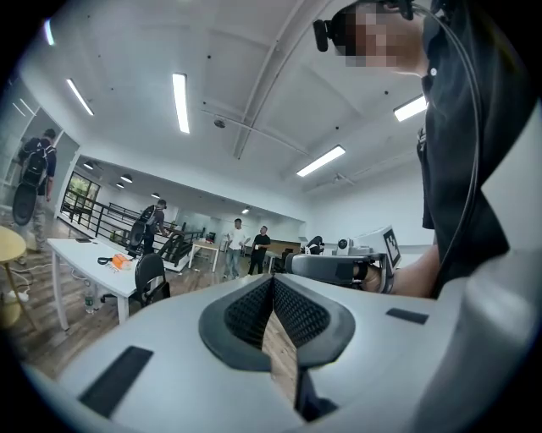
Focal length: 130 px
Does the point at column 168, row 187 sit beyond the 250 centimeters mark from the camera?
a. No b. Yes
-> b.
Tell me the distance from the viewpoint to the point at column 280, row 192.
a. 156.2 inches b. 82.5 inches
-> a.
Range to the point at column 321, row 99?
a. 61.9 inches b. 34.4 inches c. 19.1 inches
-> a.
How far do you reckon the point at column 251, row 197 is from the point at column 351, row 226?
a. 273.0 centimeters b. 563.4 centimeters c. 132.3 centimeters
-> a.
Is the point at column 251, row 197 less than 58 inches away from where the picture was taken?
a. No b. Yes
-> a.
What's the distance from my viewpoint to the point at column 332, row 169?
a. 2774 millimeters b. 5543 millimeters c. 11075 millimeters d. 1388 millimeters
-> a.
